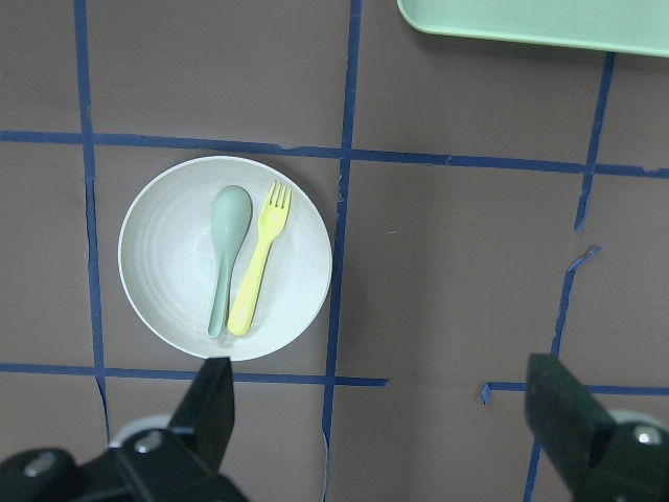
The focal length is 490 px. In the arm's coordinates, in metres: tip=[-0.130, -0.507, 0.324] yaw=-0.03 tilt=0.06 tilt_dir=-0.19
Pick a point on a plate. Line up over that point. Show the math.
Plate: pixel (157, 252)
Spot straight below the gripper: (341, 216)
Offset right in the picture ≈ -0.180 m
Offset up in the picture ≈ -0.029 m
Picture right, in the arm's axes = (cos(yaw), sin(yaw)) = (cos(-0.03), sin(-0.03)) = (1.000, -0.030)
Picture up, in the arm's axes = (-sin(yaw), cos(yaw)) = (0.030, 1.000)
Move = offset right × picture right + offset up × picture up = -0.180 × (1.000, -0.030) + (-0.029) × (0.030, 1.000) = (-0.181, -0.024) m
Goal = tip + move = (-0.130, -0.507) + (-0.181, -0.024) = (-0.311, -0.531) m
Distance to move = √((-0.181)² + (-0.024)²) = 0.183 m
Lined up before moving (within 0.02 m)? 0.183 ≥ 0.02, so no
